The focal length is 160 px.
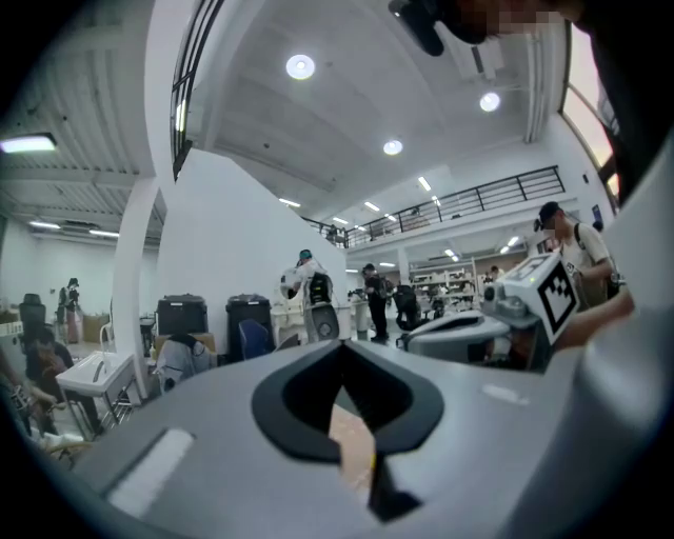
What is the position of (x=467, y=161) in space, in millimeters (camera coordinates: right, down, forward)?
(4595, -3721, 4185)

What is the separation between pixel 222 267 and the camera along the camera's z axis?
7.348ft

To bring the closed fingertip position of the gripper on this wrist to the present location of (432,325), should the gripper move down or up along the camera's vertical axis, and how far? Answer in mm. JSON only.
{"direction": "down", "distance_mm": 22}

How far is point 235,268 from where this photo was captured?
7.842 feet

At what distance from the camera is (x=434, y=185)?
6.007m

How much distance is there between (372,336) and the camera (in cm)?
362.6

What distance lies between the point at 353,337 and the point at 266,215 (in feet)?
11.145

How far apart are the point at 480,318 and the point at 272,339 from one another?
2.323m

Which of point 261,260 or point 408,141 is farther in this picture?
point 408,141

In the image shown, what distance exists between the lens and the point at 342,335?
10.946 feet

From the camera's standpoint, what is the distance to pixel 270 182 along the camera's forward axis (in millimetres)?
6549

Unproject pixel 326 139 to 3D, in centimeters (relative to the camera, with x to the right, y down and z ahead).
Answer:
(-43.5, -432.4, 463.0)

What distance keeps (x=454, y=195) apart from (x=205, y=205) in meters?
6.401

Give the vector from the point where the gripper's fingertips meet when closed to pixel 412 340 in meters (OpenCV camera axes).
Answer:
(0.069, 0.027, 0.039)

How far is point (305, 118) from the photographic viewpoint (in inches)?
147.42

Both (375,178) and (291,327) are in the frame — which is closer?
(291,327)

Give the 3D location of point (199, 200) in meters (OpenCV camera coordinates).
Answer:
(-2.337, -1.070, 2.029)

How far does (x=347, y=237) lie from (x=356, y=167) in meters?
3.099

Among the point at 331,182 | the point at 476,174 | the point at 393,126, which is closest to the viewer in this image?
the point at 393,126

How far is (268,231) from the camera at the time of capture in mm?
2945

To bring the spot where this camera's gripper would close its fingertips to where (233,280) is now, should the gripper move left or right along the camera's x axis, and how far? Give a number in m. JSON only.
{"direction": "left", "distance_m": 1.771}

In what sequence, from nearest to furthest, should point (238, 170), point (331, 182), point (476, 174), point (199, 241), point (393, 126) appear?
point (199, 241), point (238, 170), point (393, 126), point (476, 174), point (331, 182)

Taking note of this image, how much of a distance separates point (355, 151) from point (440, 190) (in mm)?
4205

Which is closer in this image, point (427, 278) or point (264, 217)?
point (264, 217)

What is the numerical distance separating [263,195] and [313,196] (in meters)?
5.457

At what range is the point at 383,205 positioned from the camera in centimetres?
833.3

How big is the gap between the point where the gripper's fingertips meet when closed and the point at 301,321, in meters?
2.909
